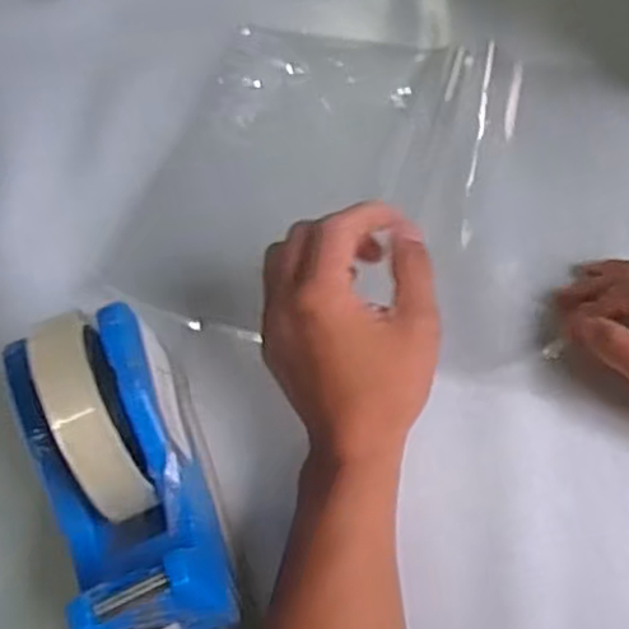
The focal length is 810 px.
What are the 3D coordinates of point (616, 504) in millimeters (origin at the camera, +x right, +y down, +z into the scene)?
(146, 92, 376)

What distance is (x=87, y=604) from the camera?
0.307 meters

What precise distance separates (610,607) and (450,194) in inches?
10.08

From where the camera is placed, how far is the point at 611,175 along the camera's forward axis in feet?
1.570

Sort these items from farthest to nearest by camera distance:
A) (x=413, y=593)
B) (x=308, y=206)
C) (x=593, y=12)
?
1. (x=593, y=12)
2. (x=308, y=206)
3. (x=413, y=593)

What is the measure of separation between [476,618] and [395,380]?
0.367 feet

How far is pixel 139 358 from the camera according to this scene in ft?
1.273

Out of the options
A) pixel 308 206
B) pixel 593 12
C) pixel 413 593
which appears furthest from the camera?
pixel 593 12

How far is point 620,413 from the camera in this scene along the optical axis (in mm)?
399

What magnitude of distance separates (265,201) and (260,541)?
22.6 cm

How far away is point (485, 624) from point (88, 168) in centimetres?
38.6

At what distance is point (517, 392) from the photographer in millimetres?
417

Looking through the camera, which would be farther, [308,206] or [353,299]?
[308,206]

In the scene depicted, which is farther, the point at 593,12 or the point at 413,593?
the point at 593,12

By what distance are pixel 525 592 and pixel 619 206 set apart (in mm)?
237

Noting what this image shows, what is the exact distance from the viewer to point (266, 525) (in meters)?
0.399

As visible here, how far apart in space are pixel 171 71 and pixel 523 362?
358 mm

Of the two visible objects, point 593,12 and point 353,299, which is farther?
point 593,12

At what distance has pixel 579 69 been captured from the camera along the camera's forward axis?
52.1 cm

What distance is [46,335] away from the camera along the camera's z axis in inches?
13.67

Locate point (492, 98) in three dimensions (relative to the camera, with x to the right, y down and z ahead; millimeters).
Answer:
(120, -145, 525)

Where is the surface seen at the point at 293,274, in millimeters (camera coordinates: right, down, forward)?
(-8, -19, 371)

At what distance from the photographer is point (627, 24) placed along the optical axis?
1.869ft
